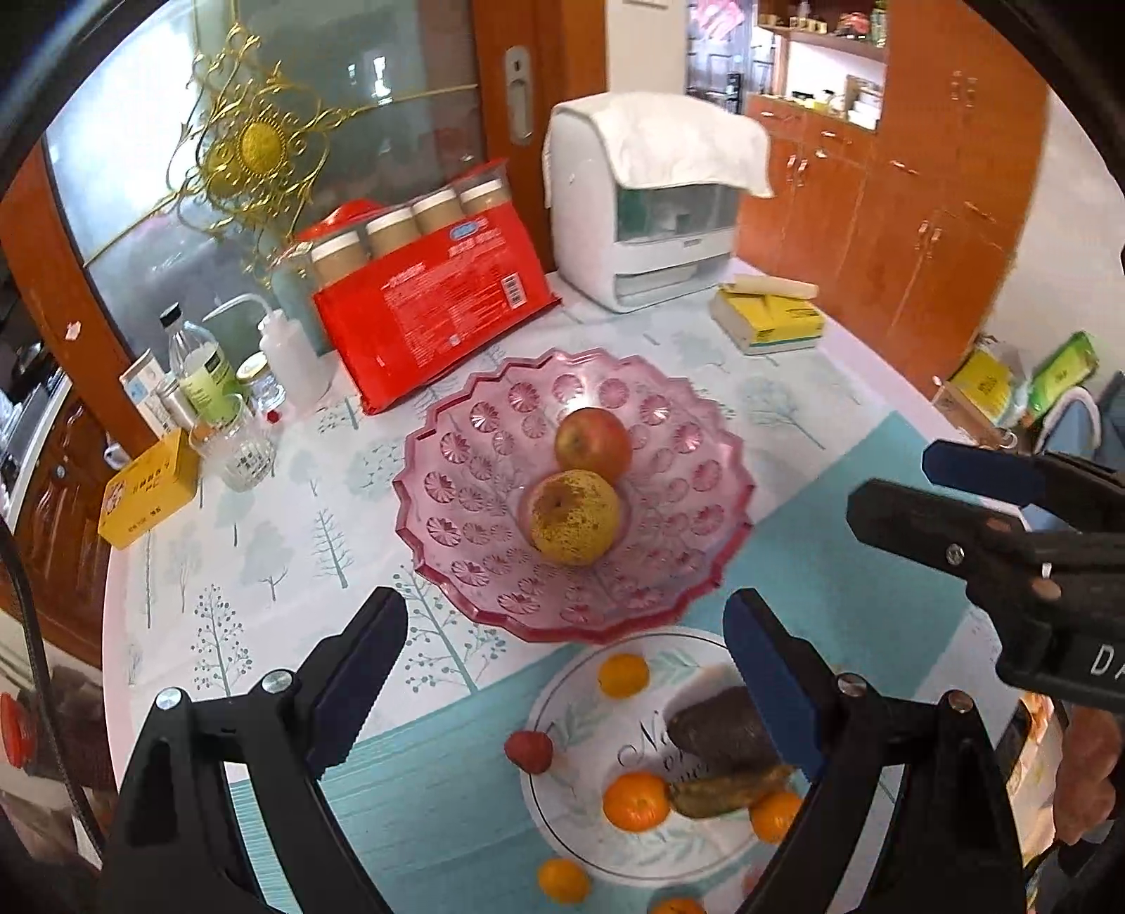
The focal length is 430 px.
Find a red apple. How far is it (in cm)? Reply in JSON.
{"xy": [593, 443], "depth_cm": 35.1}
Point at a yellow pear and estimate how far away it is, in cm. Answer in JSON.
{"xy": [575, 517], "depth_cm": 30.7}
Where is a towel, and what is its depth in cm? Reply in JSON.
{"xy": [671, 147], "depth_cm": 37.5}
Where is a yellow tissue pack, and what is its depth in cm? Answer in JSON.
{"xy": [770, 320], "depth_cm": 47.3}
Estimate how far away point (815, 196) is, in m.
1.385
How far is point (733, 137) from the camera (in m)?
0.402
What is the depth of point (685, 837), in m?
0.213
